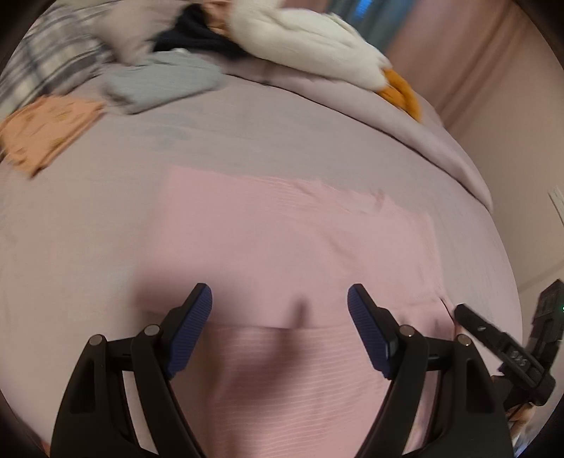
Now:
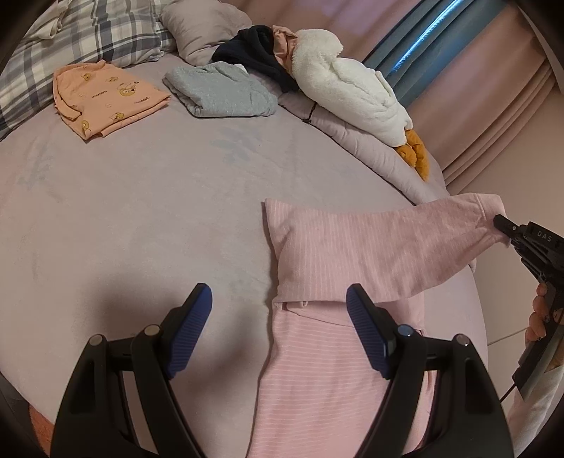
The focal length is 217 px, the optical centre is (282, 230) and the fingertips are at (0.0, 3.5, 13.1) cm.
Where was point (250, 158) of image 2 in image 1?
[190, 136]
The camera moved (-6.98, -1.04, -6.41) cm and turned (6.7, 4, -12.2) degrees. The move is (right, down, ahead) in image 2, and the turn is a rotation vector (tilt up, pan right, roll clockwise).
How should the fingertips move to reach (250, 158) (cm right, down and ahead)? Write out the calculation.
In image 1: (190, 136)
Lens distortion: too large to triangulate
Depth ≈ 33.9 cm
Right of the camera ≈ -5.2 cm
Down from the camera ≈ -11.9 cm
Offset = (right, down, depth) - fingertips = (-5.2, -11.9, 33.9) - (0.0, 3.5, 13.1) = (-5.2, -15.4, 20.8) cm
Between the fingers? no
